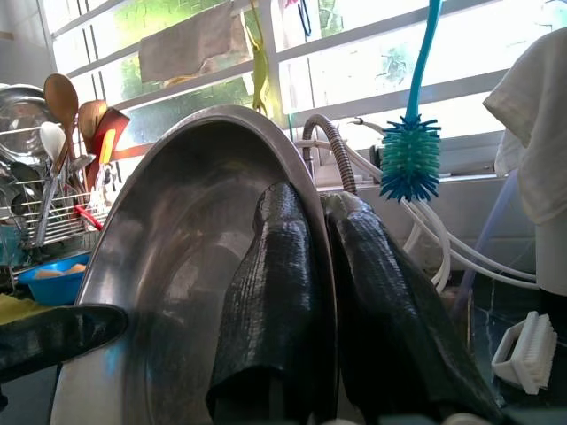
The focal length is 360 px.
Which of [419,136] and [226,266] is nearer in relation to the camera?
[226,266]

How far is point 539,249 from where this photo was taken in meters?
0.327

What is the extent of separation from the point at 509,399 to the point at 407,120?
0.238 metres

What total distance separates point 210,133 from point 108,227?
9.3 cm

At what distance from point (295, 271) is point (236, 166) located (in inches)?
4.52

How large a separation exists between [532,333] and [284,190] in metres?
0.276

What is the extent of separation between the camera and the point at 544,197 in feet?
0.946

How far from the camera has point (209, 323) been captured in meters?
0.175

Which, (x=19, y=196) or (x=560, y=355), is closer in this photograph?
(x=560, y=355)

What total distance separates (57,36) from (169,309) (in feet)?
3.585

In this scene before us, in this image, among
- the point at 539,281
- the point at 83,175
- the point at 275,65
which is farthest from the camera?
the point at 83,175

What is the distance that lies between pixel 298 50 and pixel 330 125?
0.256 m

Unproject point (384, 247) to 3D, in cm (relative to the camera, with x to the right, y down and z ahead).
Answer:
(1.9, 0.7, 6.7)

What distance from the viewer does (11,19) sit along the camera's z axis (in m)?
1.043

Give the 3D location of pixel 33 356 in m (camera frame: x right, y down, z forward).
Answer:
(-0.126, 0.074, 0.177)

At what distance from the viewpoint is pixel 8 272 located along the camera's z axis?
668 millimetres

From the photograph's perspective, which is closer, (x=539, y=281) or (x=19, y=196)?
(x=539, y=281)

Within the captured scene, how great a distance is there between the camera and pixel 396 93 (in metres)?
0.512

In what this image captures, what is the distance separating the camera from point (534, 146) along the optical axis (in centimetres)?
28.7

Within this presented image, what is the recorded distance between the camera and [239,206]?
173 mm

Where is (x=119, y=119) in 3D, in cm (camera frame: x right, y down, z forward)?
(-38.0, -20.5, 81.4)

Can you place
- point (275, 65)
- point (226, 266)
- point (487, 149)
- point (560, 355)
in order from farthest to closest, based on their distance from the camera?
point (275, 65), point (487, 149), point (560, 355), point (226, 266)

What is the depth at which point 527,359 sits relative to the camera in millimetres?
239
